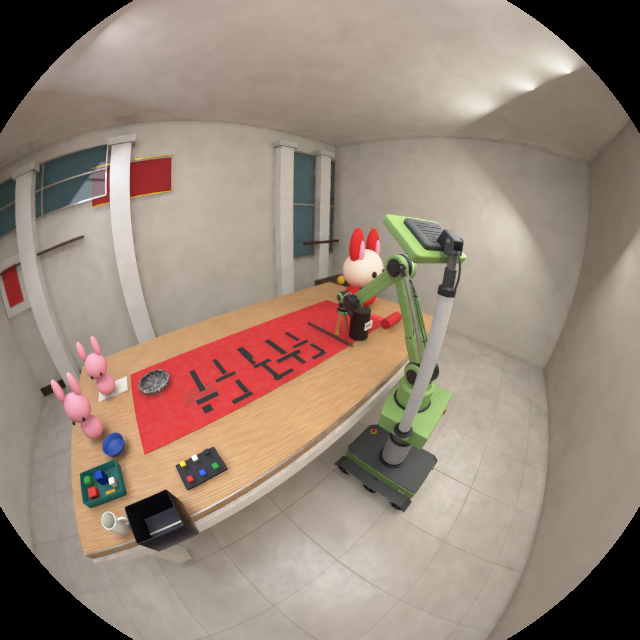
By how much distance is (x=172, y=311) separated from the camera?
8.915 feet

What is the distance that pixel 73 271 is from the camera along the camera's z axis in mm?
1464

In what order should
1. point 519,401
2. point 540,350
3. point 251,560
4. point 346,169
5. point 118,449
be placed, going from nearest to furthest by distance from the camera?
point 118,449, point 251,560, point 519,401, point 540,350, point 346,169

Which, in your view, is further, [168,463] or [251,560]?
[251,560]

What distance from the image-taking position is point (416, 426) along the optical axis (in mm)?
873

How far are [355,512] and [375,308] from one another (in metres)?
1.772

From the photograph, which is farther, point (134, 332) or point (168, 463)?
point (134, 332)

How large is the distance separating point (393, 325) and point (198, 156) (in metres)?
3.226

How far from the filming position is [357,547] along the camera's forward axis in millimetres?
844

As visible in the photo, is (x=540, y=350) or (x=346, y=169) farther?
(x=346, y=169)

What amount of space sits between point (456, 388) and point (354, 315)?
1674 millimetres

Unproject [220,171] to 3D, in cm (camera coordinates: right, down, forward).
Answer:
(-141.4, -211.1, 246.3)

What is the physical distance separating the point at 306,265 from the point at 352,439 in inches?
133.53

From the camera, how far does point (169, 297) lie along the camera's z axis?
2624 millimetres

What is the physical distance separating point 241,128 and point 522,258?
449.5cm

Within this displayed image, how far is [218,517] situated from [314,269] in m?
4.268

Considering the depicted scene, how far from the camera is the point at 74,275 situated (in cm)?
148.9

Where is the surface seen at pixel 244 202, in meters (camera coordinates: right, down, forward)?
(-1.146, -1.784, 2.934)

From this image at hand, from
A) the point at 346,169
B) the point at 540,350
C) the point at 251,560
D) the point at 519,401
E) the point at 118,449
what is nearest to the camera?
the point at 118,449

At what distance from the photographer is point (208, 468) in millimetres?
662

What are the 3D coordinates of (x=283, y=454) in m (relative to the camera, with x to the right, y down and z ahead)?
(-0.148, 0.546, 0.785)

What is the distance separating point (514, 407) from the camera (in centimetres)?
172.4

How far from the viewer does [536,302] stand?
212.0 centimetres
